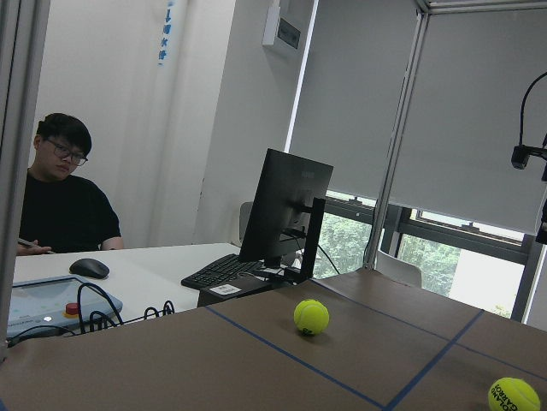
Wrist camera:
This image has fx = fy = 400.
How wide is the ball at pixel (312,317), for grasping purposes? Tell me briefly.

It measures about 0.07 meters.

